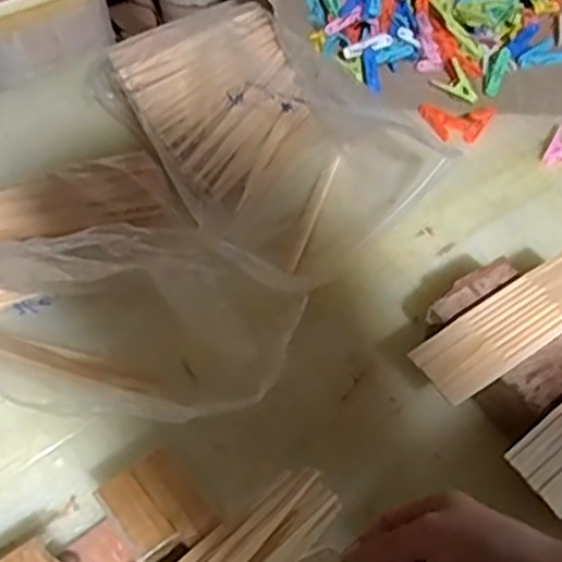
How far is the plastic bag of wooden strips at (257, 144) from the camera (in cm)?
77.9
